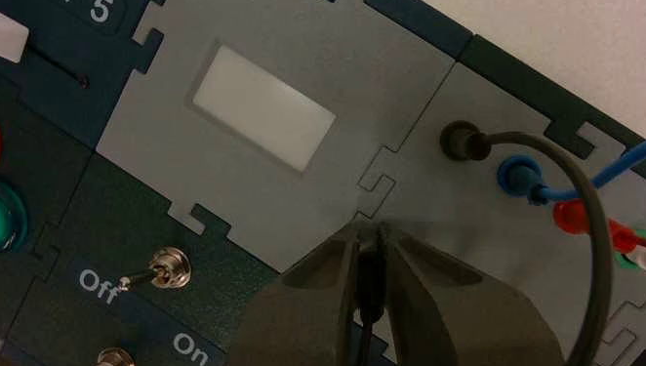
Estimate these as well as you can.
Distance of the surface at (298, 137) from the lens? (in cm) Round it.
Somewhere near 14 centimeters.
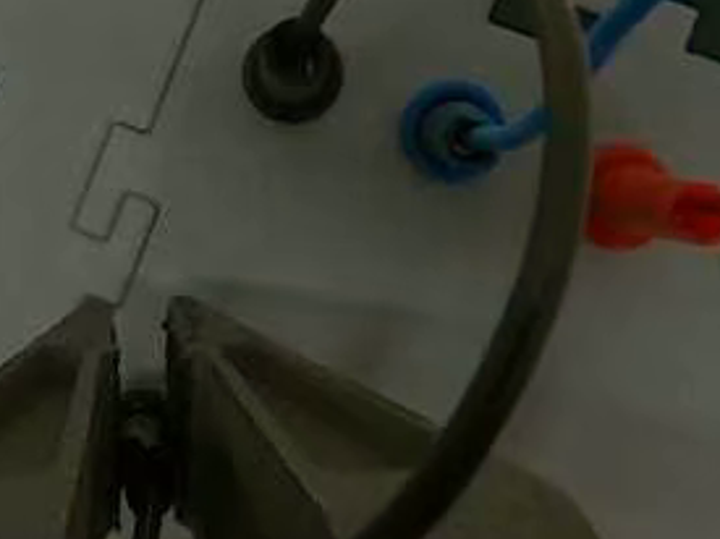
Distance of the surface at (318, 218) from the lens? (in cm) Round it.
Somewhere near 16 centimeters.
